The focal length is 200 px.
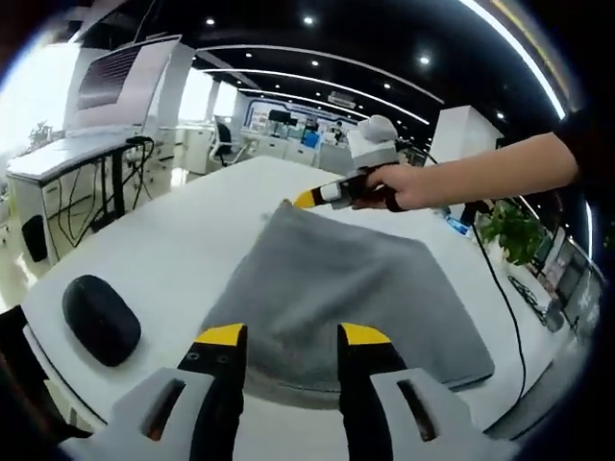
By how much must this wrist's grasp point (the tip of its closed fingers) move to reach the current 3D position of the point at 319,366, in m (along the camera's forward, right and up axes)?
(0.018, 0.019, -0.059)

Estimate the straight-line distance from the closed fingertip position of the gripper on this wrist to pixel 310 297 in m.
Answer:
0.10

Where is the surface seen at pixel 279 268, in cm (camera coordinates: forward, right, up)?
(25.0, -2.6, -4.3)

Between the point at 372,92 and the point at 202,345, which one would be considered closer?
the point at 202,345

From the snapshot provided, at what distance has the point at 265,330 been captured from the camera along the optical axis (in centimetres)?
16.3

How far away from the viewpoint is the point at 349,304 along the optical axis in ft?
0.72

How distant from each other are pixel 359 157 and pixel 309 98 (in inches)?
242.90

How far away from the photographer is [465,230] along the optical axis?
0.83 m

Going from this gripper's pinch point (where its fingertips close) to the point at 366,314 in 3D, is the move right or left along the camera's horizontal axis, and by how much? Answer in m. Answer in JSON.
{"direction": "right", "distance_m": 0.078}

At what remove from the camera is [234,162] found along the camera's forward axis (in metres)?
2.12

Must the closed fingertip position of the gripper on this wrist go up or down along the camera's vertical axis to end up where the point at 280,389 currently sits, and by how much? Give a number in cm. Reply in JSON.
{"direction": "down", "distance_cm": 6.5}

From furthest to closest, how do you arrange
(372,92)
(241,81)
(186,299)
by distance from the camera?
(241,81) > (372,92) > (186,299)

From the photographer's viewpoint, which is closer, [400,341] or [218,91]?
[400,341]

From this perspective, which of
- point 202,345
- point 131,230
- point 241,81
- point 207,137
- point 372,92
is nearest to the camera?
point 202,345

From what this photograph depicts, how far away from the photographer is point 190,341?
0.13 metres

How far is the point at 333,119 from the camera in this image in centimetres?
520.4

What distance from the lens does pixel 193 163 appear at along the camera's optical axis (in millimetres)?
2953

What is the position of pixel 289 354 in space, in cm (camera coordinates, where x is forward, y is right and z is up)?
(14.7, -0.9, -10.0)

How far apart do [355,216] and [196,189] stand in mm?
395

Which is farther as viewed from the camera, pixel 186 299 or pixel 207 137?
pixel 207 137

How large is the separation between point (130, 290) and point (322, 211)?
0.42 metres

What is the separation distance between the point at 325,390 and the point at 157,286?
184 millimetres

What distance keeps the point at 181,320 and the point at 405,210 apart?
0.30 metres

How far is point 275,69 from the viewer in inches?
163.28

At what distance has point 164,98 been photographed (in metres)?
2.57

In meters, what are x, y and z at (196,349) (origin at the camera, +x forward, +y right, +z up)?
(0.075, -0.048, -0.054)

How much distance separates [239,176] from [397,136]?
470 mm
